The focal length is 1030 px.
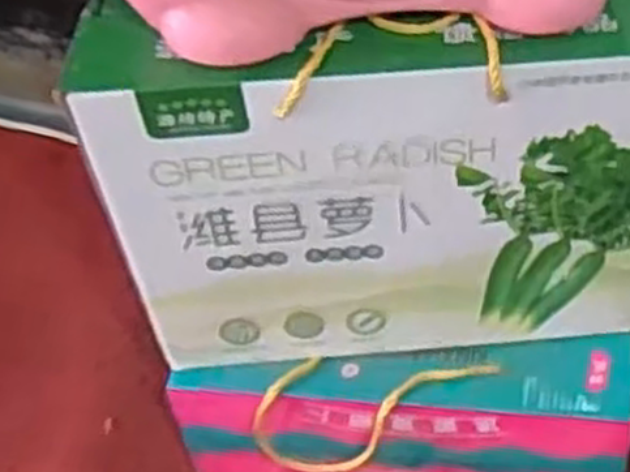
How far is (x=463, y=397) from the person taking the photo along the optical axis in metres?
0.764

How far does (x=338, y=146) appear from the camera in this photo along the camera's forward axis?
0.633 metres

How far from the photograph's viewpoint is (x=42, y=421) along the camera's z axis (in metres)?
0.971

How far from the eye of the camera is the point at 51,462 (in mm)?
944

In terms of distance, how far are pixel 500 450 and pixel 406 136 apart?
277 mm

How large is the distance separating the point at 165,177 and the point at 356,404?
0.236 m

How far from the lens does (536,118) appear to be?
618 mm

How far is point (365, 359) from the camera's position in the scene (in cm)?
78.8

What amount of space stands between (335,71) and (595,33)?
158mm

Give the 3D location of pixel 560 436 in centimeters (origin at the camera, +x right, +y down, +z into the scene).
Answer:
(18.0, 14.9, 75.8)

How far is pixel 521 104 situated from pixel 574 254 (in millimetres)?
148

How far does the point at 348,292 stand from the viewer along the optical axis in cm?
74.4

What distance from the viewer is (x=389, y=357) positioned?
78.4cm

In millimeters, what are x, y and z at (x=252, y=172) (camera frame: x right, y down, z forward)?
(-35, -39, 653)

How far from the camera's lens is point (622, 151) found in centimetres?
63.7

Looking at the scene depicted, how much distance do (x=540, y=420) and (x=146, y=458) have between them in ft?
1.114

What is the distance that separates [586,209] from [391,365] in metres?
0.199

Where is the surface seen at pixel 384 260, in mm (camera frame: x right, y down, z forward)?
(48, 16, 715)
